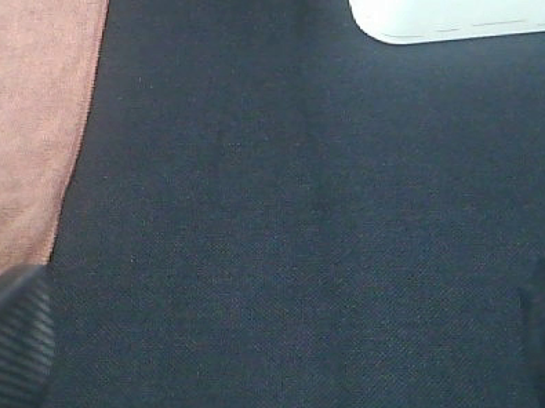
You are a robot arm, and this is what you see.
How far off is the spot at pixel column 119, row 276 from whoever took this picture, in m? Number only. 0.386
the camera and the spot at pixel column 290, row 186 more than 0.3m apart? yes
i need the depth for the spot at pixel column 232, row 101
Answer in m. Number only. 0.453
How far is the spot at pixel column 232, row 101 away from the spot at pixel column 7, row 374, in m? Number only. 0.360
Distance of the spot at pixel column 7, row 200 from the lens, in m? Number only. 0.411
